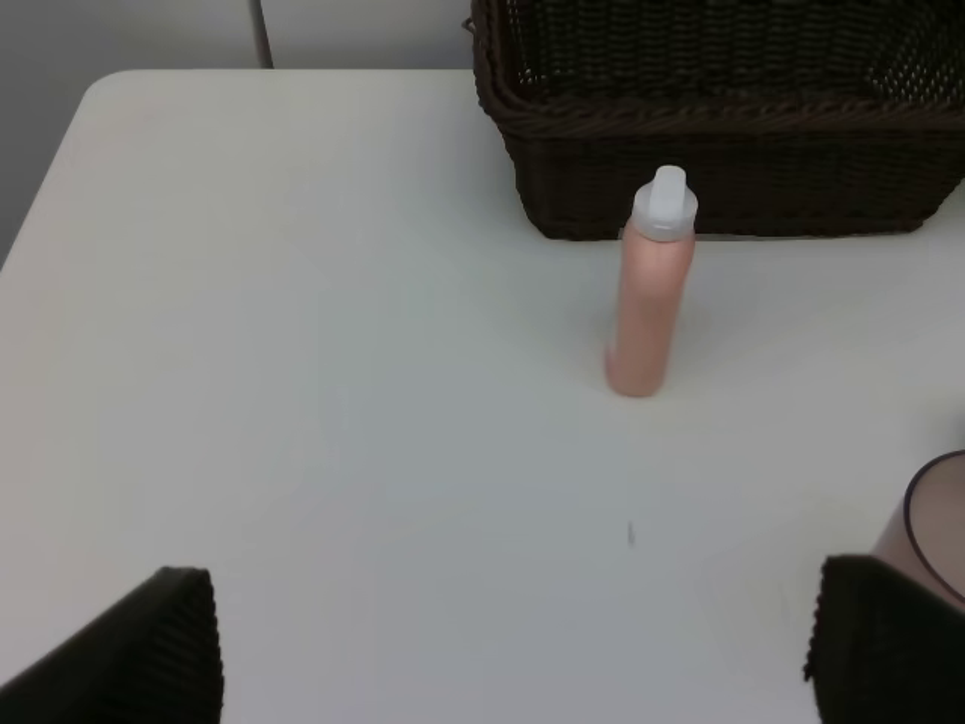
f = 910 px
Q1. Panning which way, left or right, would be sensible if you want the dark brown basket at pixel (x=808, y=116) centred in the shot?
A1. Right.

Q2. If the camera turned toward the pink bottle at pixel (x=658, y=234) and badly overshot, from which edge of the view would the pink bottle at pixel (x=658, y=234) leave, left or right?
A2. Left.

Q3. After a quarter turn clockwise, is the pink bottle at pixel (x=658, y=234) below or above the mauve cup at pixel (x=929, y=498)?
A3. Above.

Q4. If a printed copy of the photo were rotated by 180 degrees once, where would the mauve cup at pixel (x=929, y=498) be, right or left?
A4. Left.

